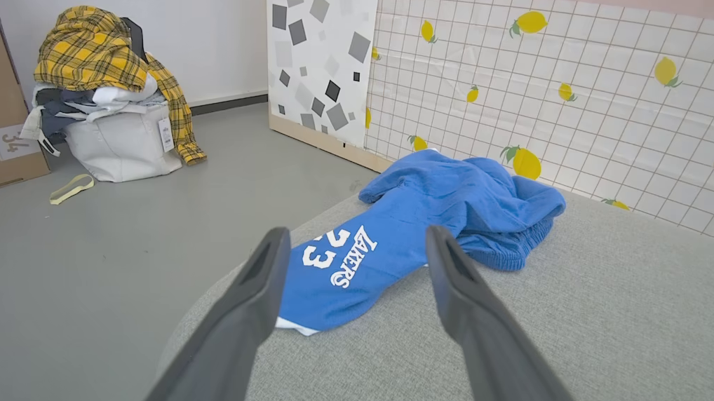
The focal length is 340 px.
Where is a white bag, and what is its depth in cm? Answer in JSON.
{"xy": [116, 146], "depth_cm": 108.3}
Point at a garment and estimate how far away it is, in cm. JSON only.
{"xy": [496, 209], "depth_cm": 30.9}
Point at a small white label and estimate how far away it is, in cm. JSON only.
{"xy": [165, 121], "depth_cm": 115.1}
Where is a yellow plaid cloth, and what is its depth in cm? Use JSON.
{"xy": [88, 62], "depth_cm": 93.0}
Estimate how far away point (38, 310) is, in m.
0.72
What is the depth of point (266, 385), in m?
0.24
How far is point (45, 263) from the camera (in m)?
0.84
